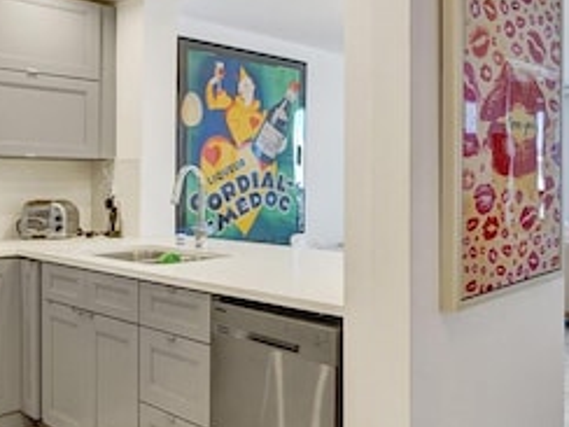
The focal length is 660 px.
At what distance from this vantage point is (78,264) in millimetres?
3068

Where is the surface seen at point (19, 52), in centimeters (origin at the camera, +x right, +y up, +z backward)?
(-137, 87, -383)

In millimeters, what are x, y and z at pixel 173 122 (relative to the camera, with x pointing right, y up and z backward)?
(-629, 557, -4147)

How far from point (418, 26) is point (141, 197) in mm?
2711

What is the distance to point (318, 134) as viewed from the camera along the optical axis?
589 centimetres

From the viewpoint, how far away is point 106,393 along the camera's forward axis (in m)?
2.90

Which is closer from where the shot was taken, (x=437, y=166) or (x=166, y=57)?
(x=437, y=166)

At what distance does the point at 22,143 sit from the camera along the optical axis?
3840mm

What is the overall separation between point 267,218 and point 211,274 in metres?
3.02

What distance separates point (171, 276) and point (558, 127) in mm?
1461

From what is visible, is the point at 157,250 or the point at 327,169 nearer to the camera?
the point at 157,250

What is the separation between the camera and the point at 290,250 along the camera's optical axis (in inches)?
127

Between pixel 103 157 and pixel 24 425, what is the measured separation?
4.91 ft

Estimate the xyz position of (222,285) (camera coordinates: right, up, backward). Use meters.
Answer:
(-0.18, -0.23, -2.22)

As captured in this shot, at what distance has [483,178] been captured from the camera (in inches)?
69.0

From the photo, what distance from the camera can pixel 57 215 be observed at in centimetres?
406

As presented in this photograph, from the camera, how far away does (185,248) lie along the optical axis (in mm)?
3530

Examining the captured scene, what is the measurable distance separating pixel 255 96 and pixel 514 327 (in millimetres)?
3728

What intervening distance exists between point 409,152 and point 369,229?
0.24 meters

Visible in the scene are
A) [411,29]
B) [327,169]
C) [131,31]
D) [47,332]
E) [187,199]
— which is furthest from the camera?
[327,169]

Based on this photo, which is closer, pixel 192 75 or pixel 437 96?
pixel 437 96

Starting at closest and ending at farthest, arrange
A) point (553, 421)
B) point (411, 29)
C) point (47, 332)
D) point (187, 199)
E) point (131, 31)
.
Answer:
point (411, 29) → point (553, 421) → point (47, 332) → point (131, 31) → point (187, 199)

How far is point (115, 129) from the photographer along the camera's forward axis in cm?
415
